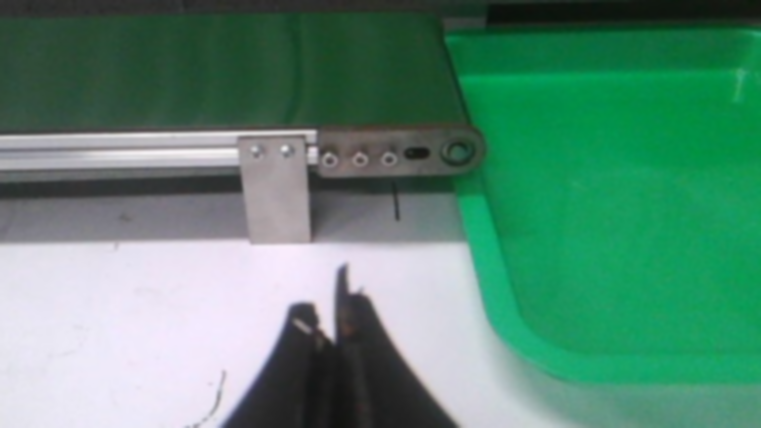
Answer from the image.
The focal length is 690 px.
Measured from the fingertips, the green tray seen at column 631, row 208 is 31.8 centimetres away.
